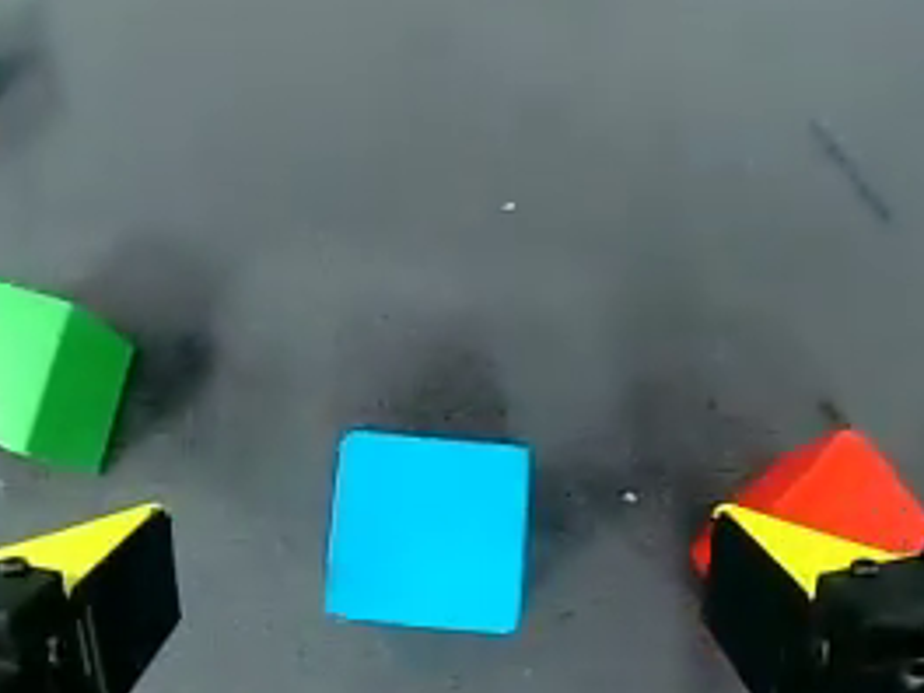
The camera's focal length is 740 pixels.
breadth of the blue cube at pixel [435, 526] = 1.2 in
